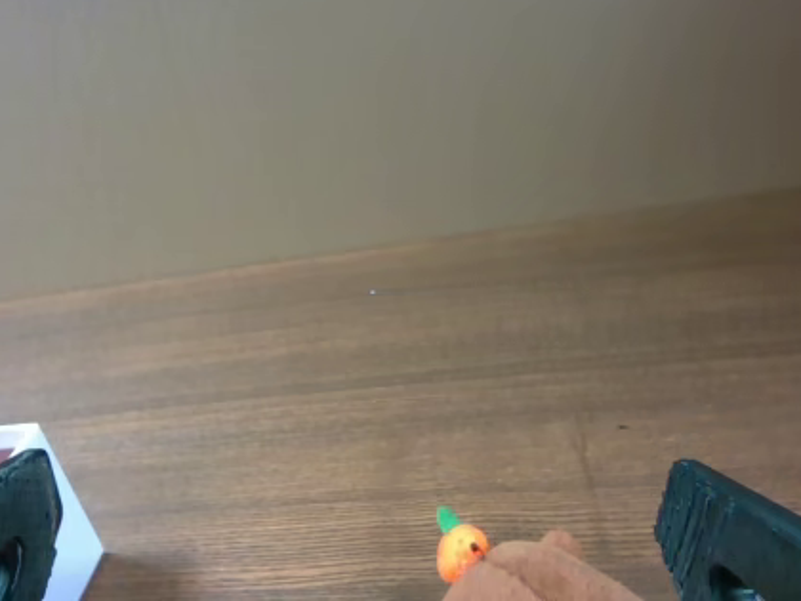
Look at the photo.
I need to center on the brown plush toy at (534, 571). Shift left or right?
right
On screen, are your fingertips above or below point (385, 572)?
above
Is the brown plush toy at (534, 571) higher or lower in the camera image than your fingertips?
lower
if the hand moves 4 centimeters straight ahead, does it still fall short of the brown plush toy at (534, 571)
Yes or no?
yes
